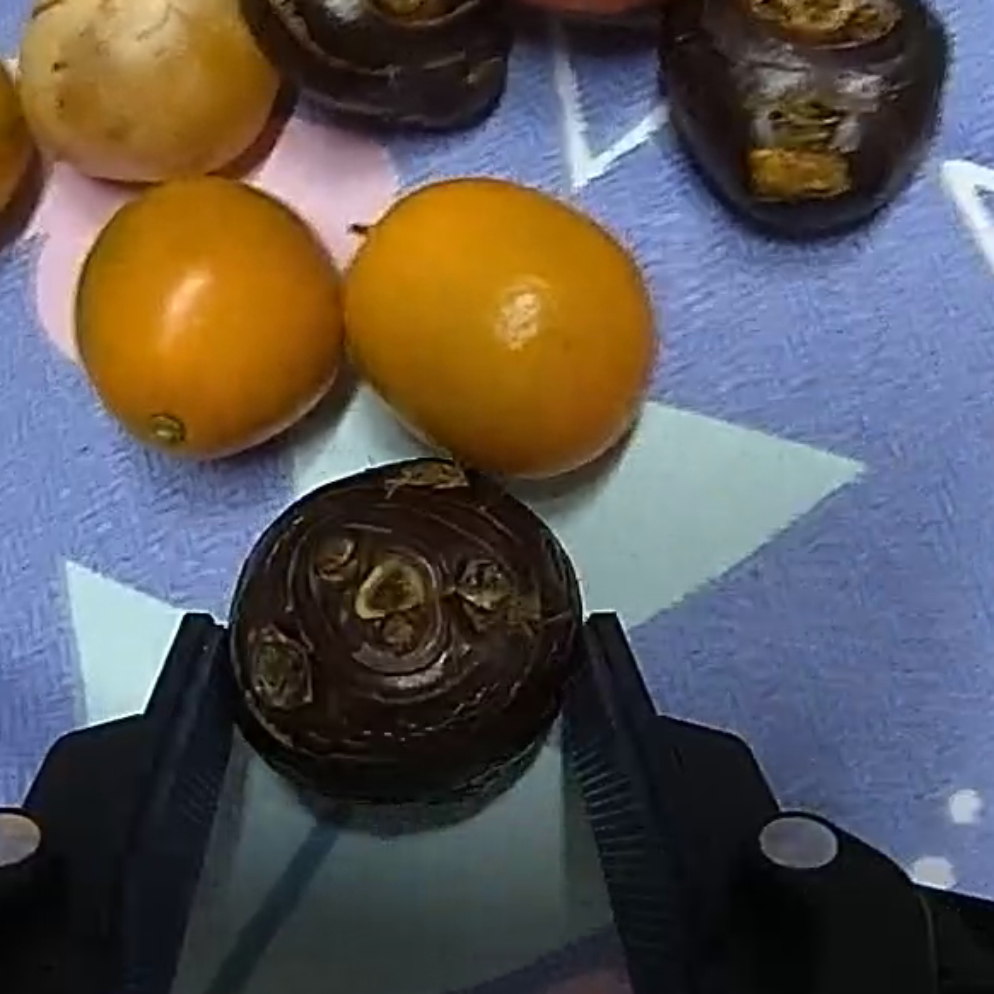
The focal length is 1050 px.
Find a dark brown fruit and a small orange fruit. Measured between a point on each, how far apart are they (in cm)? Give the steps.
Dark brown fruit: pixel (801, 58), depth ≈ 12.8 cm
Small orange fruit: pixel (204, 298), depth ≈ 12.5 cm
Difference across the image ≈ 8.3 cm
Depth difference = 12.8 - 12.5 = 0.3 cm
Distance = √(difference across the image² + depth difference²) = √(8.3² + 0.3²) = 8.3 cm
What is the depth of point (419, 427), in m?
0.13
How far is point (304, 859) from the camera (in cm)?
13.4
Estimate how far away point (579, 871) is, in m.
0.13
